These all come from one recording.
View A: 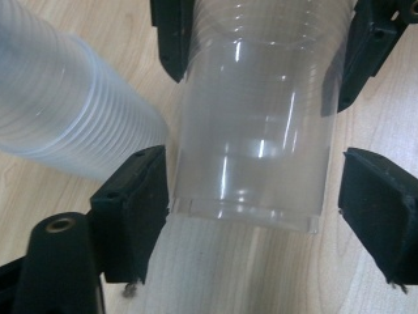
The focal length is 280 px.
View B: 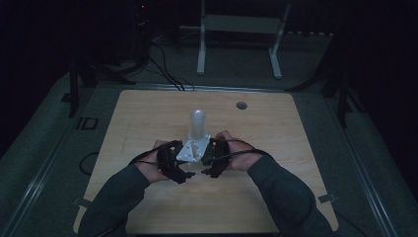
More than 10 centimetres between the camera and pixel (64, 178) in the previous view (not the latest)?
yes
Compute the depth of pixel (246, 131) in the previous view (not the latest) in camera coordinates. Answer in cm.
9.4 centimetres
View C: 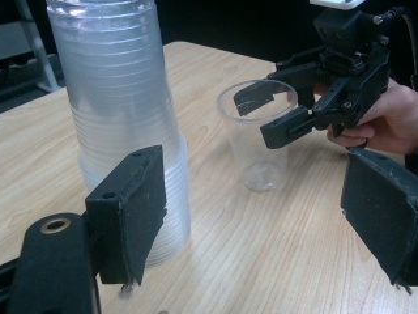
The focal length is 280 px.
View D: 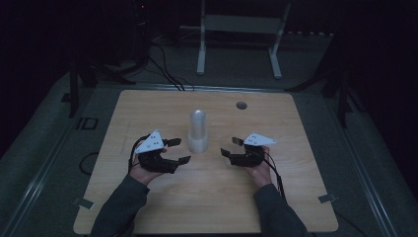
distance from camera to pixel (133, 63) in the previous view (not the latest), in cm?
14.5 centimetres
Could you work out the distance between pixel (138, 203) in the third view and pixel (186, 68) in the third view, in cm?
49.2 centimetres
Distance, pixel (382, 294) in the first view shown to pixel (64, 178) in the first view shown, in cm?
24.7 centimetres
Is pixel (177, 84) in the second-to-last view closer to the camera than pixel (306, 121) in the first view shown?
no
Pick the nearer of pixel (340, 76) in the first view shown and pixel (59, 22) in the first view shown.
pixel (340, 76) in the first view shown
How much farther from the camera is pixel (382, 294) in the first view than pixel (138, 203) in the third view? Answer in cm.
8.0 centimetres
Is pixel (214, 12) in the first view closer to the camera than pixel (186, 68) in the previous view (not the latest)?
yes
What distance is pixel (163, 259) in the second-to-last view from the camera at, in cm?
22.8 centimetres
